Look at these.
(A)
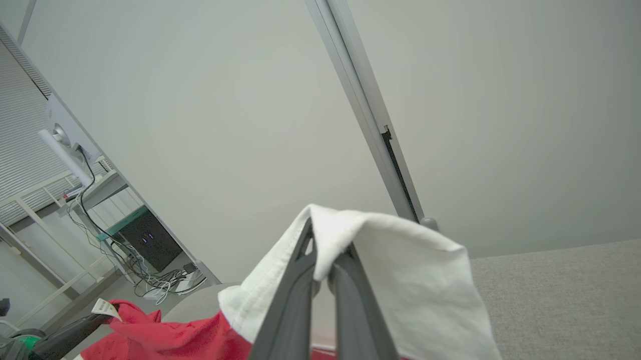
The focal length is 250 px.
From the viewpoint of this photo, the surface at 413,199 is 62.8 cm away.
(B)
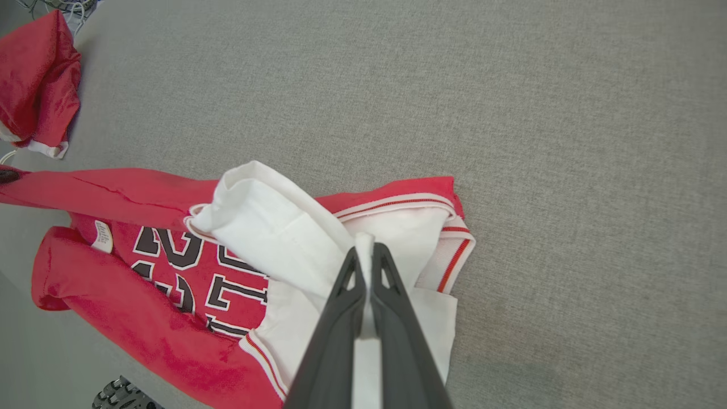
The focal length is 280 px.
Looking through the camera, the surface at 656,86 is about 18.0 cm away.
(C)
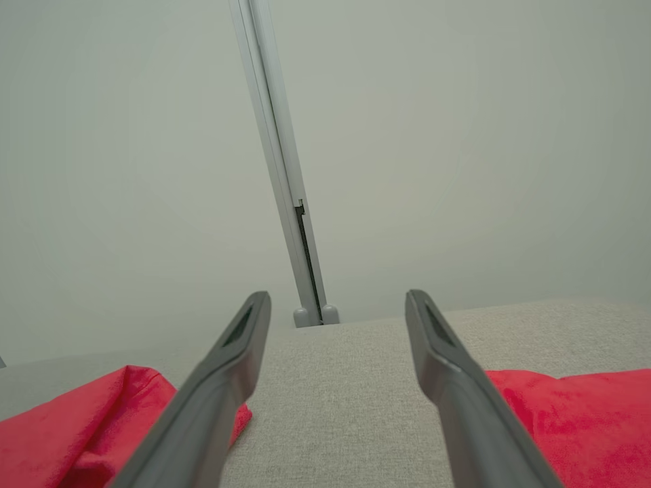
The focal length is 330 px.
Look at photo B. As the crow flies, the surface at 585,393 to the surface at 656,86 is 20.2 cm.
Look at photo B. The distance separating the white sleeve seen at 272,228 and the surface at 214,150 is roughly 17.2 cm.
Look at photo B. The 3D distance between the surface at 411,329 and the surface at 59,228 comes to 38.8 cm.
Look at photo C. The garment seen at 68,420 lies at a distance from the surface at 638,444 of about 40.7 cm.
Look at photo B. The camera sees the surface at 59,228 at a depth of 27.7 cm.
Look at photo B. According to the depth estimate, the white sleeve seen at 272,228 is 12.1 cm from the camera.
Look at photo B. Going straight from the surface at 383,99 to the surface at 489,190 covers 10.7 cm.
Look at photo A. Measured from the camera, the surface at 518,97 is 44.7 cm away.
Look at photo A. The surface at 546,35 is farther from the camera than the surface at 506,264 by 8.6 cm.
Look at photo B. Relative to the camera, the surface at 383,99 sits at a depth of 22.3 cm.
